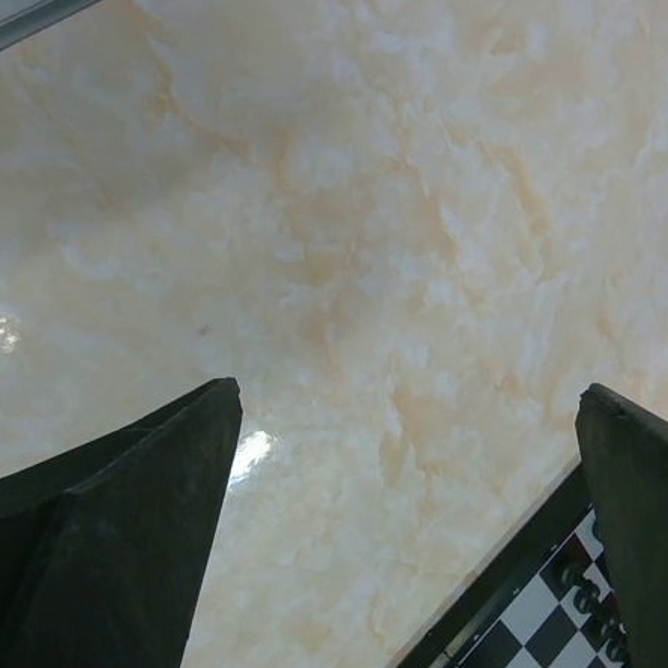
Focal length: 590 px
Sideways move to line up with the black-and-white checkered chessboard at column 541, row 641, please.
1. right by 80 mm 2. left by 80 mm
1. right by 80 mm
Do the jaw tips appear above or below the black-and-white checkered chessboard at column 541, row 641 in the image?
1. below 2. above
2. above
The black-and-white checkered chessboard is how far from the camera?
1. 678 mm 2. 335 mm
2. 335 mm
